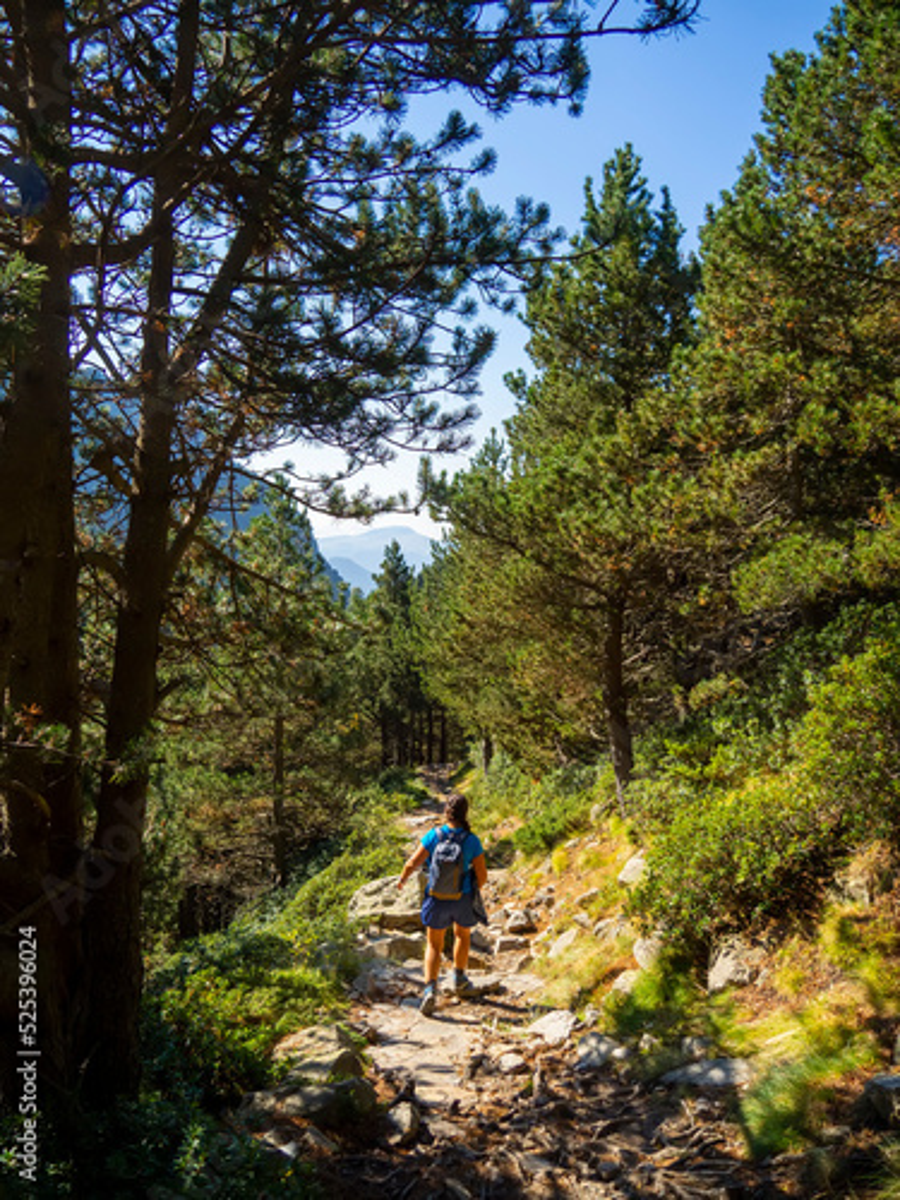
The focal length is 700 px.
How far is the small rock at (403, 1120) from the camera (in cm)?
410.9
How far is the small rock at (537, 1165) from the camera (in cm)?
369.3
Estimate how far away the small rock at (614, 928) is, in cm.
720.3
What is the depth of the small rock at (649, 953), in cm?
600.8
